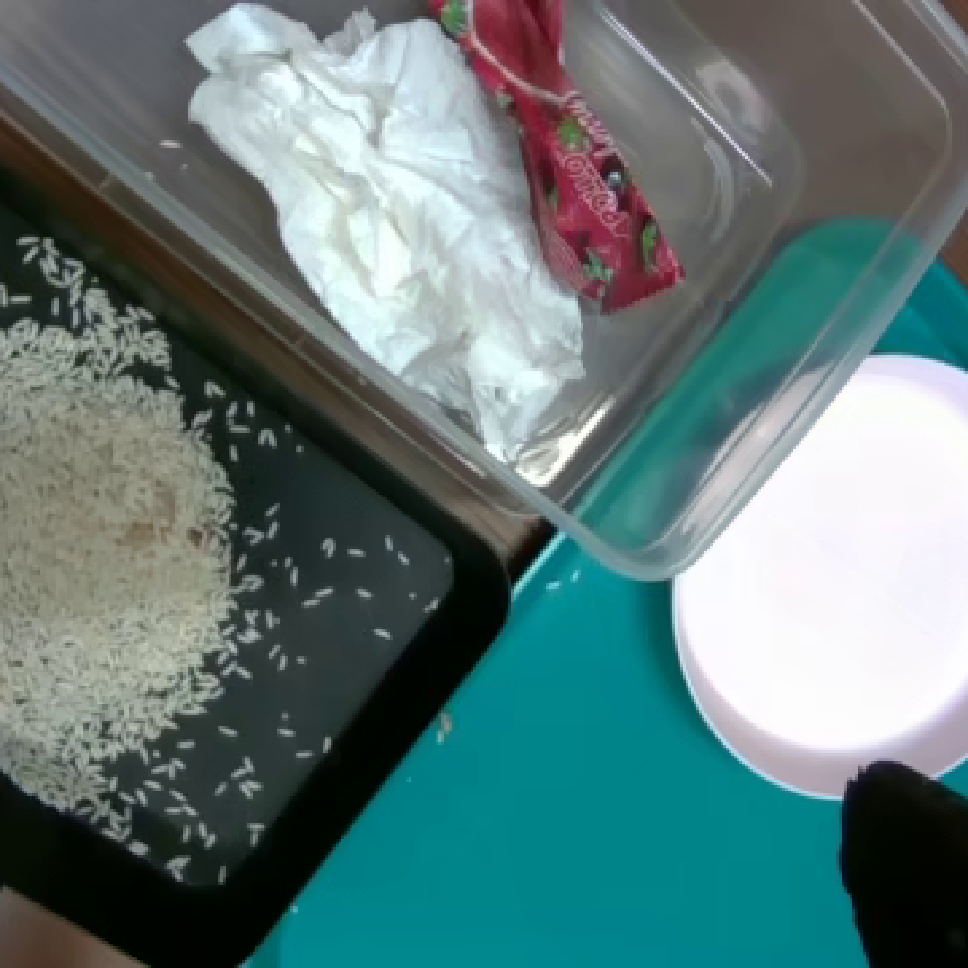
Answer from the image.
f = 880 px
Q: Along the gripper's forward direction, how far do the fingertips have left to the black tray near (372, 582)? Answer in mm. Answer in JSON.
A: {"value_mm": 216}
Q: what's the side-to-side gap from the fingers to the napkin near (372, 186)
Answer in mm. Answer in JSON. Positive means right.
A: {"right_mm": -19}
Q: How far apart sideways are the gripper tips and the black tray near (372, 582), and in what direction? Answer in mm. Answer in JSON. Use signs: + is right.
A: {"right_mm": -22}
